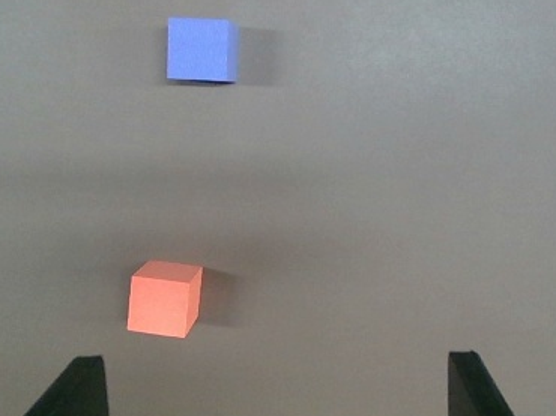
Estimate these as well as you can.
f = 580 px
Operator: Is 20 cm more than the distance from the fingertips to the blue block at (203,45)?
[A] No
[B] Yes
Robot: [A]
